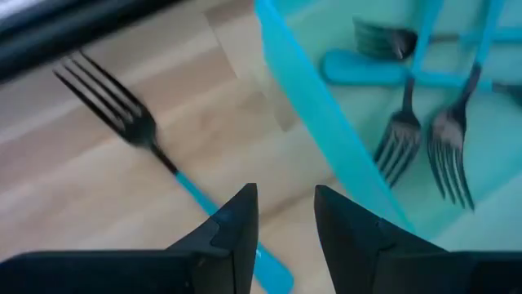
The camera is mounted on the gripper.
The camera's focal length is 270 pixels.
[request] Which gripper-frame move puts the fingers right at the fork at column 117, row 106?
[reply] 93 millimetres to the left / 28 millimetres up / 51 millimetres forward
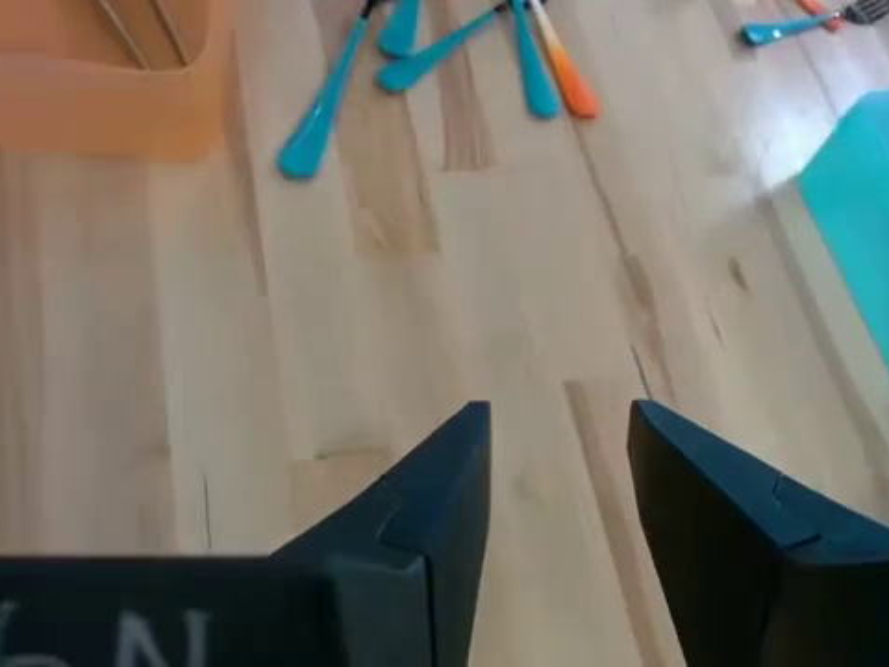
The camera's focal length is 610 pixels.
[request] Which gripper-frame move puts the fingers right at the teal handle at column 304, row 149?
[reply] 120 millimetres to the left / 34 millimetres up / 229 millimetres forward
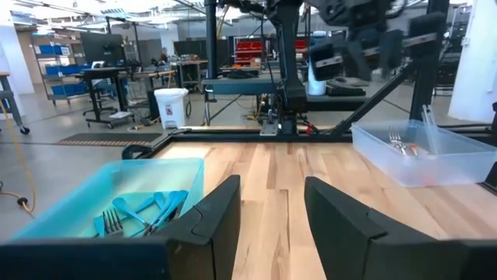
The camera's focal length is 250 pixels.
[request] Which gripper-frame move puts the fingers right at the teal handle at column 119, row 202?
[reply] 246 millimetres to the left / 198 millimetres down / 287 millimetres forward
